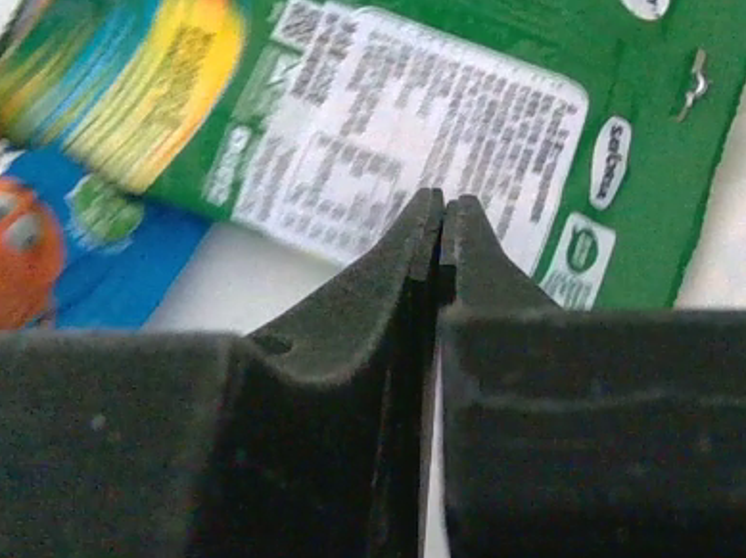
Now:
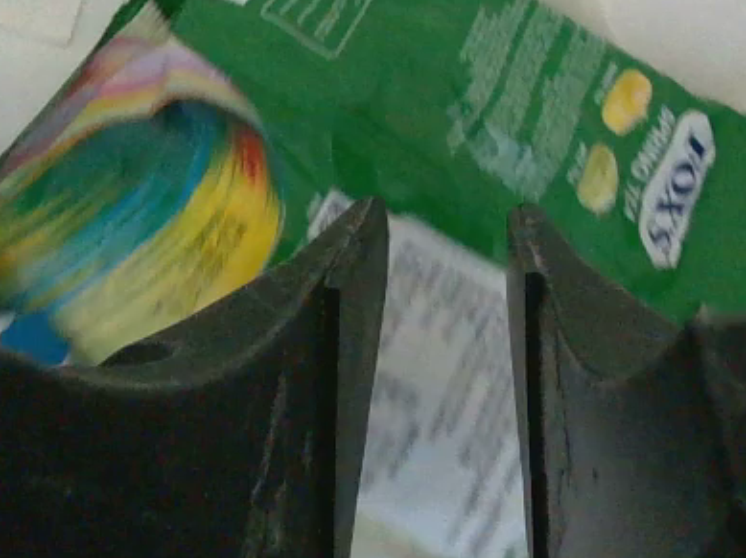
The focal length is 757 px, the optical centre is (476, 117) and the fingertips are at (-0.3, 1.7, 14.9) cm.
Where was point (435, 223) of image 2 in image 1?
[398, 10]
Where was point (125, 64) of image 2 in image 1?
out of view
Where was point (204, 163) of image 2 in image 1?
out of view
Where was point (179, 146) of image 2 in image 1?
out of view
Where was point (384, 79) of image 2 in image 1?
out of view
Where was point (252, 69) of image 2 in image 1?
out of view
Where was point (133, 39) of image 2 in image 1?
out of view
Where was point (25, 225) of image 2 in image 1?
[29, 74]
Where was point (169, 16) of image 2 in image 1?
out of view
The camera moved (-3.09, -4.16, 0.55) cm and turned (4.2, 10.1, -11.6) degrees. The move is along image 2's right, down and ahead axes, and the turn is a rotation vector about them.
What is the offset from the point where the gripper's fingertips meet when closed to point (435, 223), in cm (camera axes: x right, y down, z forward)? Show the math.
Match in image 1: (398, 10)
Lens distortion: small
Corrected for the turn = (398, 10) rotated by (-4.2, -10.1, 11.6) degrees = (280, 36)
Disparity in y = 36 - 223 = -187 px
Pixels from centre = 36 - 117 = -81 px
Depth = (focal length × move down - pixels from centre × move ahead) / disparity = (757 × (-4.16) - (-81) × 0.55) / (-187) = (-3149.12 - (-44.55)) / (-187) = -3104.57 / (-187) = 16.6 cm
Right of the camera = (x - centre x) × depth / focal length = (435 - 476) × 16.6 / 757 = -0.9 cm
Down from the camera = (y - centre y) × depth / focal length = (223 - 117) × 16.6 / 757 = 2.3 cm
From the fingertips = (right, down, depth) - fingertips = (-0.9, 2.3, 16.6) - (-0.3, 1.7, 14.9) = (-0.6, 0.6, 1.7) cm
Is that point where the fingertips would close? maybe
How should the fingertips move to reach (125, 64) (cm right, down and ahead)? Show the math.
Match in image 1: out of view, so can't triangulate
Estimated depth ≈ 15.5 cm
Right of the camera = (x - centre x) × depth / focal length = (125 - 476) × 15.5 / 757 = -7.2 cm
Down from the camera = (y - centre y) × depth / focal length = (64 - 117) × 15.5 / 757 = -1.1 cm
From the fingertips = (right, down, depth) - fingertips = (-7.2, -1.1, 15.5) - (-0.3, 1.7, 14.9) = (-6.9, -2.8, 0.6) cm
Is that point where the fingertips would close? no
